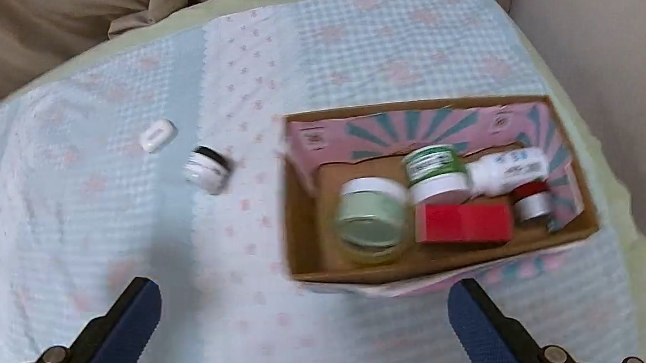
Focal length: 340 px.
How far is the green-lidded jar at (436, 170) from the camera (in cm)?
35.7
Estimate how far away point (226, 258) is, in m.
0.406
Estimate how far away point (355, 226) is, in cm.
31.9
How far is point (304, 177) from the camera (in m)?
0.377
